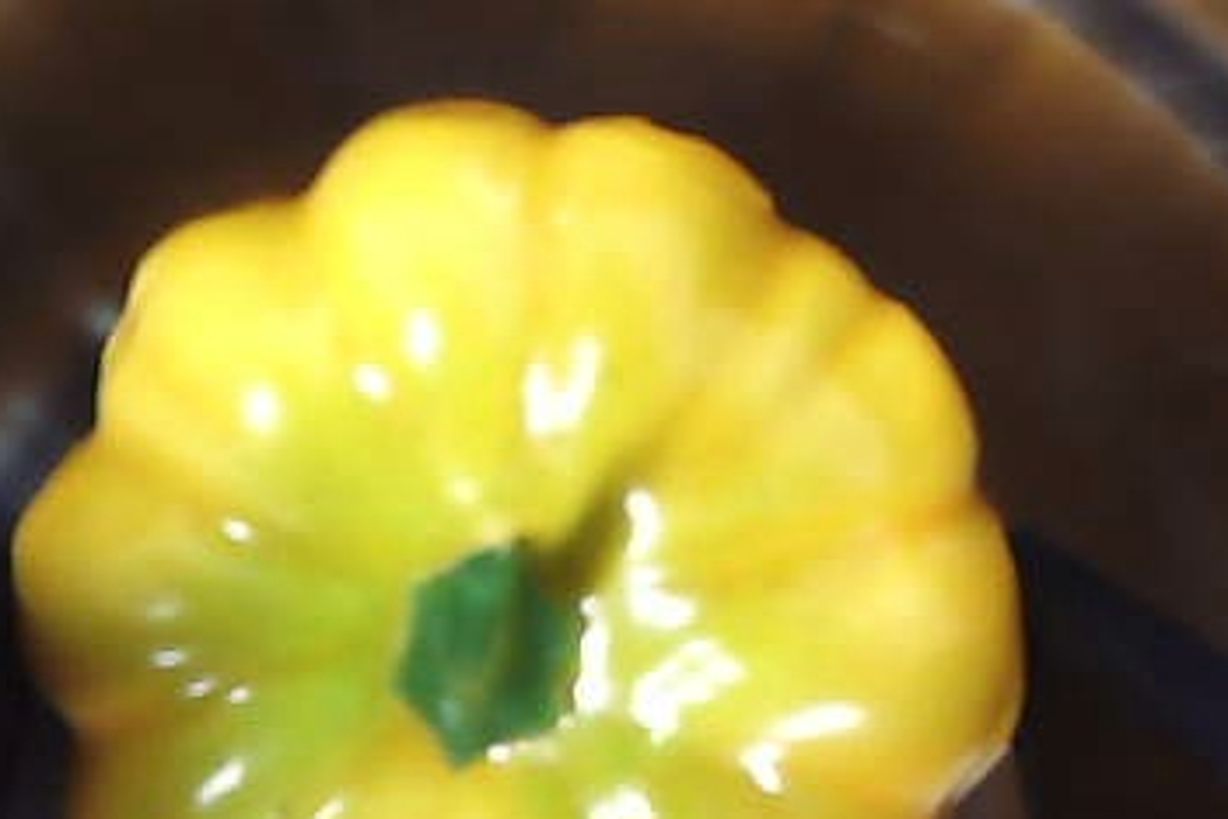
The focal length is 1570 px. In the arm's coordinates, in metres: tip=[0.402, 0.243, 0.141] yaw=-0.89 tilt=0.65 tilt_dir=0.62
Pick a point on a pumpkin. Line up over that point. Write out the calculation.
Pumpkin: at (516, 572)
Going straight down, the gripper lands at: (523, 598)
Error right in the image ≈ -0.002 m
Error up in the image ≈ 0.000 m
Image right, in the arm's axes = (cos(yaw), sin(yaw)) = (cos(-0.89), sin(-0.89)) = (0.629, -0.777)
Image up, in the arm's axes = (-sin(yaw), cos(yaw)) = (0.777, 0.629)
Move = error right × image right + error up × image up = -0.002 × (0.629, -0.777) + 0.000 × (0.777, 0.629) = (-0.001, 0.002) m
New position = tip + move = (0.402, 0.243) + (-0.001, 0.002) = (0.401, 0.245) m
Length of the move = √((-0.001)² + 0.002²) = 0.002 m
Lined up already (within 0.02 m)? 0.002 < 0.02, so yes
